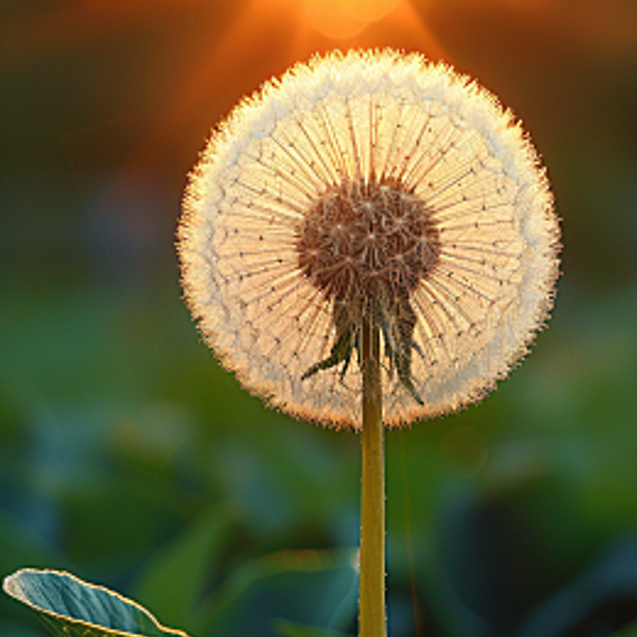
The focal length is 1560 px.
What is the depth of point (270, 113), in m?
0.19
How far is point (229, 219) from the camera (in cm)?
18.6
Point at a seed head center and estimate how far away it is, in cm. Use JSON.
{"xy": [368, 243], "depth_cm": 17.5}
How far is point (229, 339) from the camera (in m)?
0.19
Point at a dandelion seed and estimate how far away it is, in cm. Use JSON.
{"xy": [371, 238], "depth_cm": 17.5}
